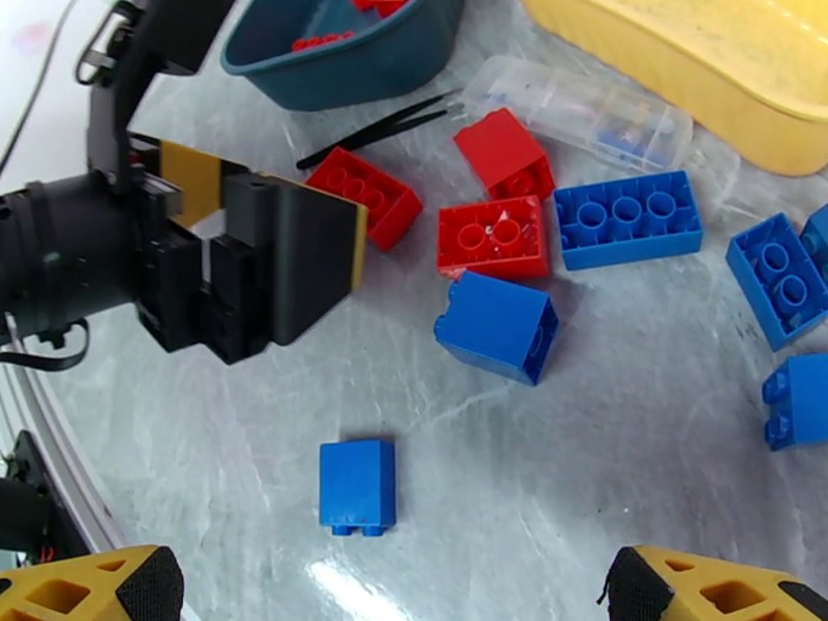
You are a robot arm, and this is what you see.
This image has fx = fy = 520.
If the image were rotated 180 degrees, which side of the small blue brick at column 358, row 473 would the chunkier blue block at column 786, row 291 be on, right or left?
left
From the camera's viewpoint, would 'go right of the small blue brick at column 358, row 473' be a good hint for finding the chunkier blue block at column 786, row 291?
yes
